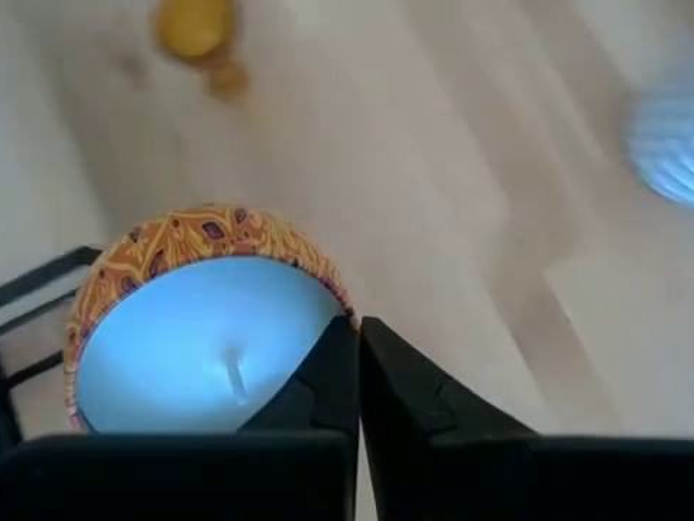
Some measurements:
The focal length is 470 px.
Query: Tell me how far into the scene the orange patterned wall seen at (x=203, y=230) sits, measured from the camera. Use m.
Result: The camera is 0.098 m from the orange patterned wall seen at (x=203, y=230).
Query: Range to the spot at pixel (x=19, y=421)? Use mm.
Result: That's 397 mm.
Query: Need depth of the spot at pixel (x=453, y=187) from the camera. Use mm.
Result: Somewhere near 414 mm.
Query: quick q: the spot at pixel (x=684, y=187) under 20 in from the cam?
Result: Yes
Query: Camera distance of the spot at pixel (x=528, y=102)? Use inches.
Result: Roughly 16.6 in from the viewpoint.
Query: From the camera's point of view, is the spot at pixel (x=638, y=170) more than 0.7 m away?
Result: No
